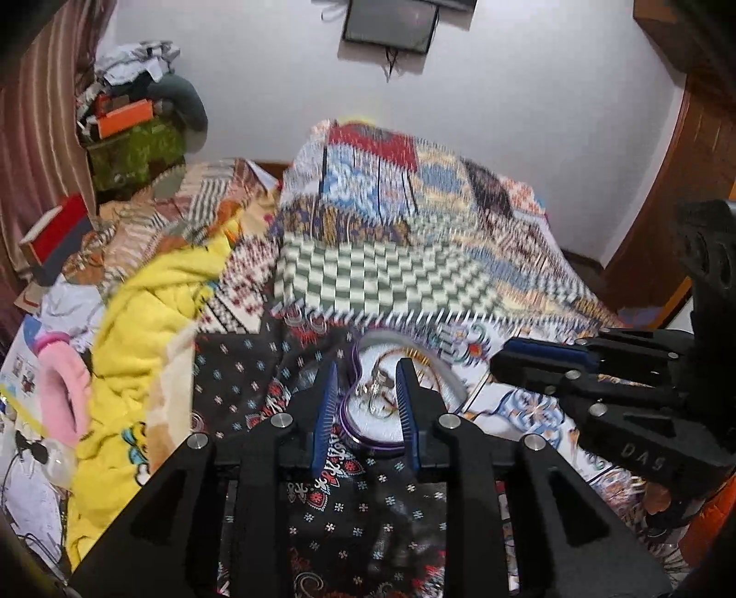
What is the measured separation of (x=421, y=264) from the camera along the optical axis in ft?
1.091

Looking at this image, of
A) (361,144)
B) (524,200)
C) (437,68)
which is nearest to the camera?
(361,144)

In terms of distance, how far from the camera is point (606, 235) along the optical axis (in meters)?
1.621

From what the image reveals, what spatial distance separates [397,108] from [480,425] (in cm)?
142.1

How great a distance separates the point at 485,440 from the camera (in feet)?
0.222

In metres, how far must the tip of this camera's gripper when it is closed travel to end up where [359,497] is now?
0.103

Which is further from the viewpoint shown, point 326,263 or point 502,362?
point 326,263

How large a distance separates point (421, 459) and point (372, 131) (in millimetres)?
770

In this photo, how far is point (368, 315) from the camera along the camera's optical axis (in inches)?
10.78

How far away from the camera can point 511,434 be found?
21.2 centimetres

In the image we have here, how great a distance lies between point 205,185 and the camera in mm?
756

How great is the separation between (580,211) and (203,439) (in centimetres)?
220.1

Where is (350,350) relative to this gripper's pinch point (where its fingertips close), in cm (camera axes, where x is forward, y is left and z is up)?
(8.8, 1.4, -0.7)

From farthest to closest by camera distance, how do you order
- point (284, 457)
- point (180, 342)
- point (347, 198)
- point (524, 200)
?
point (524, 200)
point (347, 198)
point (180, 342)
point (284, 457)

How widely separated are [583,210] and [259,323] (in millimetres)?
2134

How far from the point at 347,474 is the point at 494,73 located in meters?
1.616

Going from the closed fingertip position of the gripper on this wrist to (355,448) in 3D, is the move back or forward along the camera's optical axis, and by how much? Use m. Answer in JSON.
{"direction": "forward", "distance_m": 0.050}

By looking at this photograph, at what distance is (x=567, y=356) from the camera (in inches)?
4.71

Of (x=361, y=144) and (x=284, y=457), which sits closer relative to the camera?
(x=284, y=457)

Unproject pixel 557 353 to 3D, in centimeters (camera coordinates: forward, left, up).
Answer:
(12.4, -10.0, -3.0)

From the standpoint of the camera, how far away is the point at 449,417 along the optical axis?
78mm

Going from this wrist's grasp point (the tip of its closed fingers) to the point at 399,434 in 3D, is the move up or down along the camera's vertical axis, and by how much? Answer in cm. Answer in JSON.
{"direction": "down", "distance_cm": 6.1}

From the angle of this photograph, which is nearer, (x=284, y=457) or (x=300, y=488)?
(x=284, y=457)

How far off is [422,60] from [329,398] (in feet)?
4.857

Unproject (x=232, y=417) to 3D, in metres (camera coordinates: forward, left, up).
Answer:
(0.193, 0.109, -0.097)

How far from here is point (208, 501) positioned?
1.88 inches

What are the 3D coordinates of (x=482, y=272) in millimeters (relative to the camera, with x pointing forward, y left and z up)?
(345, -147, 32)
